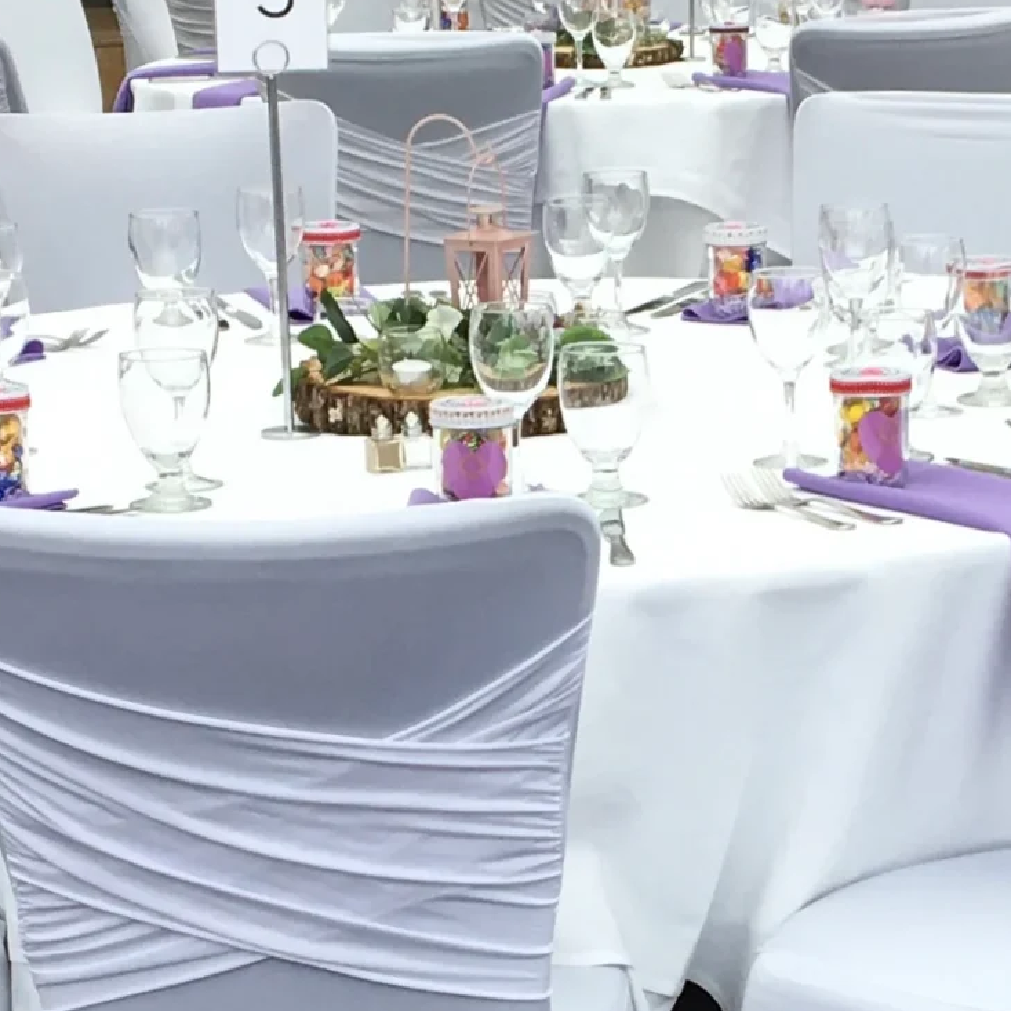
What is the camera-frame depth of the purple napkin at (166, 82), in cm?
737.9
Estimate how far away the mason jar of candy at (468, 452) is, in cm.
294.5
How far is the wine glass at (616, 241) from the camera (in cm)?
363.3
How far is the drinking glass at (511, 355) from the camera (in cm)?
302.9
